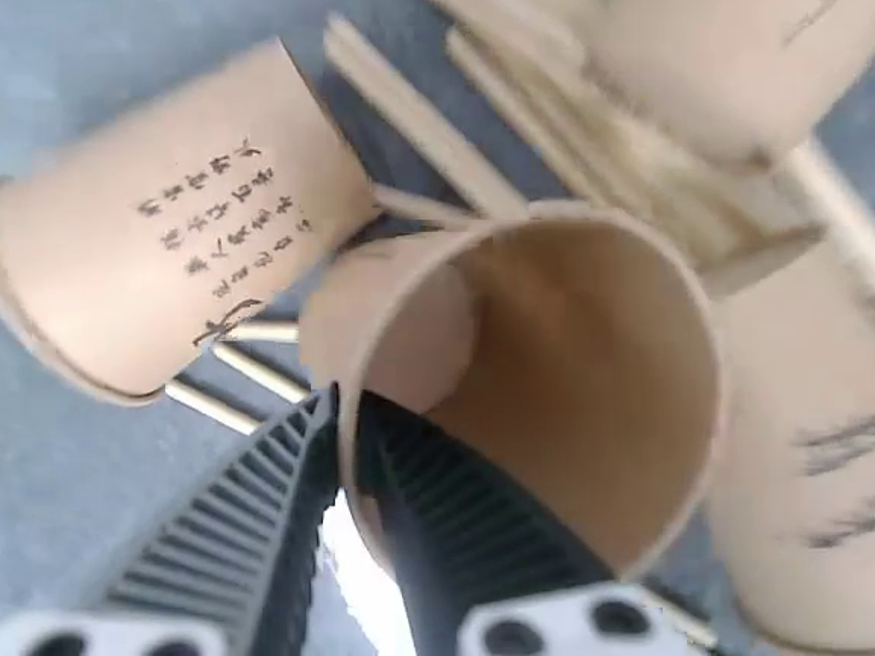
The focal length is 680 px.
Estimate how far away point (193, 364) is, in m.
0.233
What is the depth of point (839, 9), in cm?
13.4
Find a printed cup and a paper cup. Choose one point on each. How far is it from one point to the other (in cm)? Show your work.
Printed cup: at (795, 497), depth: about 15.7 cm
Paper cup: at (158, 232), depth: about 15.8 cm
Difference in the image plane: about 15.8 cm
Depth difference = 15.8 - 15.7 = 0.1 cm
Distance = sqrt(difference in the image plane^2 + depth difference^2) = sqrt(15.8^2 + 0.1^2) = 15.8 cm
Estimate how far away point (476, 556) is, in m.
0.086
